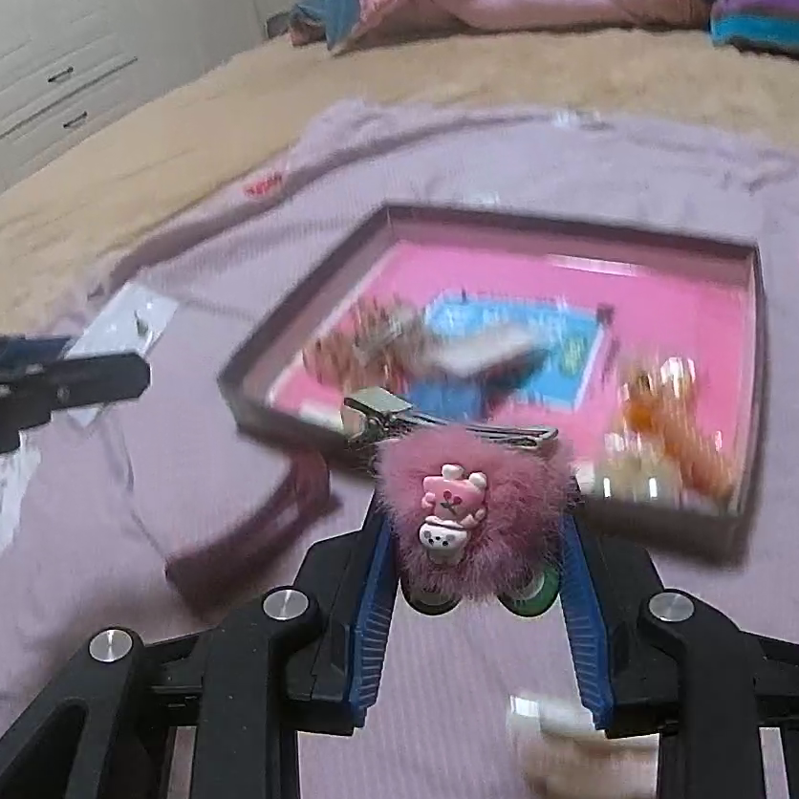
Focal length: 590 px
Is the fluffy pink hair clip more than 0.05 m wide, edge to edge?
nope
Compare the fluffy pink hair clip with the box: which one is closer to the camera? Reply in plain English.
The fluffy pink hair clip is nearer.
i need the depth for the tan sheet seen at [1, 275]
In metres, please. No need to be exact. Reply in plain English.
About 0.63 m.
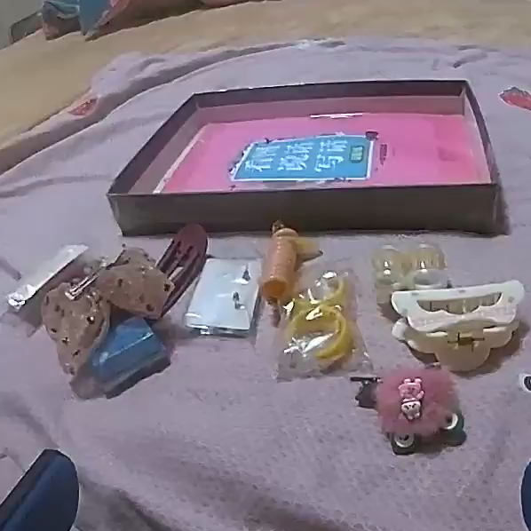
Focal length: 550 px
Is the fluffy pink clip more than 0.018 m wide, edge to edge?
yep
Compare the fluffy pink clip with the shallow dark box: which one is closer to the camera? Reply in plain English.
The fluffy pink clip is nearer.
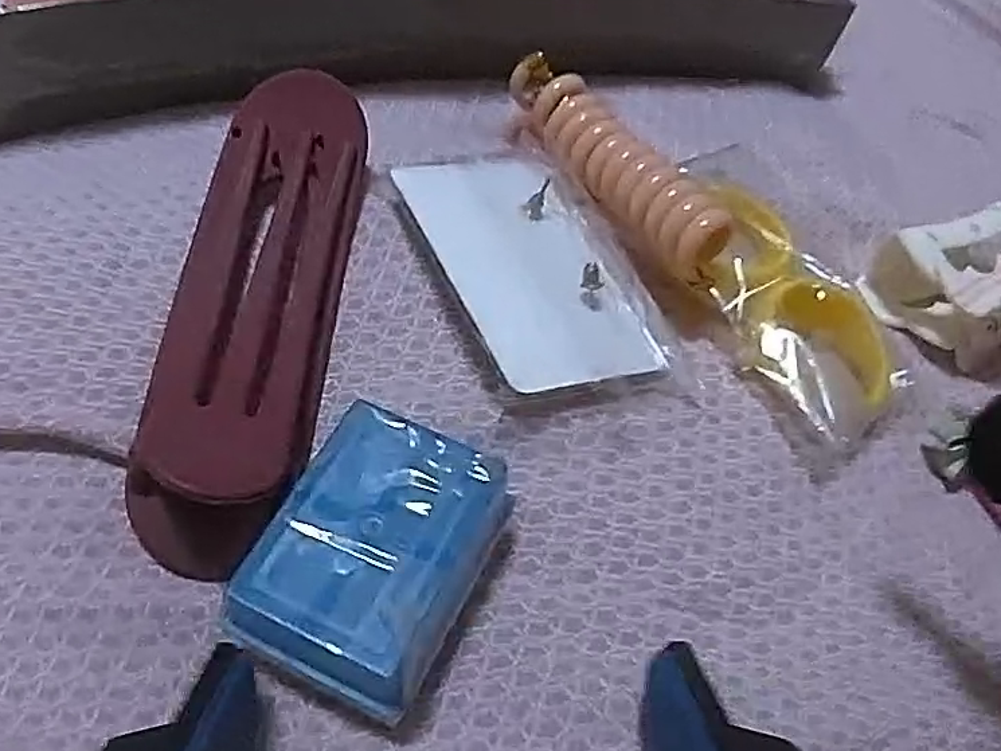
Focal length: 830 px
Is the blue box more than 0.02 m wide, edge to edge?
yep
